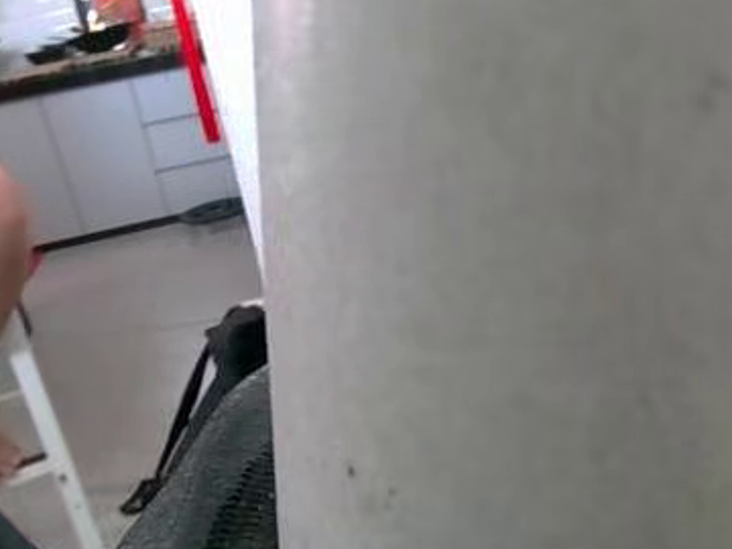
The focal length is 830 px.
The leg located at column 566, row 279 — depth? I need it in centimetres.
5.0 cm
What depth would a depth sensor at the camera report for the surface at column 299, row 430? I need it in centimetres.
5.5 cm
What distance is the surface at column 352, row 493 from the camera at? I need it in centimetres.
5.3 cm
What is the distance between the camera and the surface at column 186, row 482? I need it in centimetres.
7.0 cm
Report the depth value at the surface at column 318, row 478. I need it in centimetres.
5.4 cm
